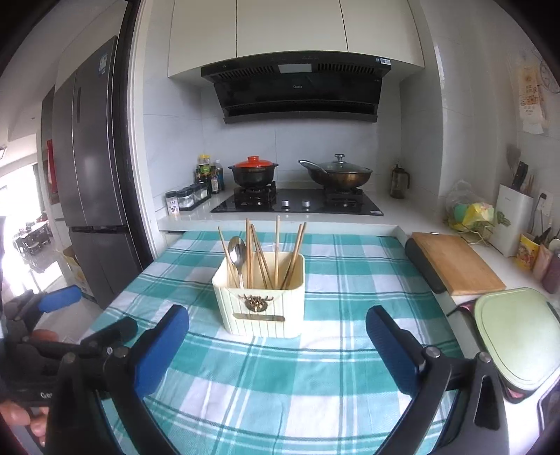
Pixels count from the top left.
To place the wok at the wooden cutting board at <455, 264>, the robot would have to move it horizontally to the right in the image.
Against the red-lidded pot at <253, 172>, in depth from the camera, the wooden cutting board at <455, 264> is closer.
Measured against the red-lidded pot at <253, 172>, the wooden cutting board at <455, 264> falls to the right in the image.
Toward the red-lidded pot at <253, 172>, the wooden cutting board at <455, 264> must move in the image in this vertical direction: up.
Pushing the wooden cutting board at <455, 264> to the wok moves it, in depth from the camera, farther
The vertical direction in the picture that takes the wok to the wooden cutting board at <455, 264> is down.
